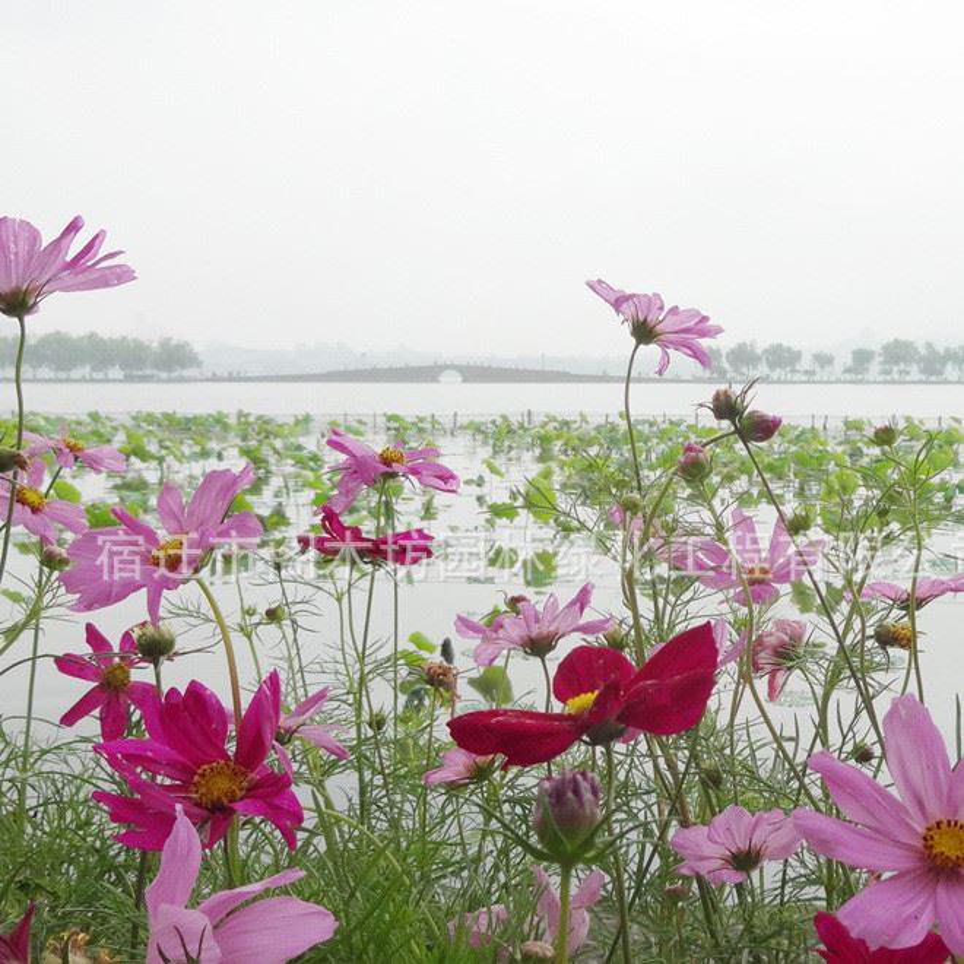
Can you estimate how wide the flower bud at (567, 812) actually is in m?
0.016 metres.
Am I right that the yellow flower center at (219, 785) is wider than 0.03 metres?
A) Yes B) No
B)
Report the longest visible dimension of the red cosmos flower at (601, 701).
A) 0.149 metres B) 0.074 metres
B)
